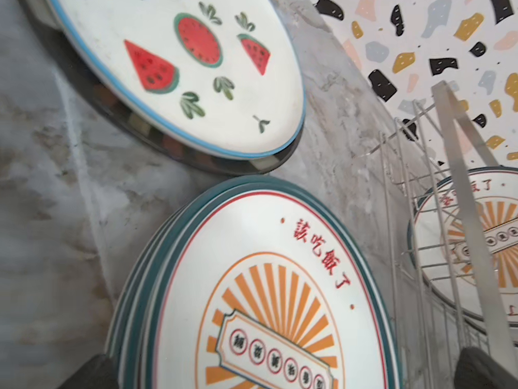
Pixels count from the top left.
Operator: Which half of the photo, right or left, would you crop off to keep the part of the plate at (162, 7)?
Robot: right
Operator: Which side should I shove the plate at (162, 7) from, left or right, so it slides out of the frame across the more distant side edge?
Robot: left
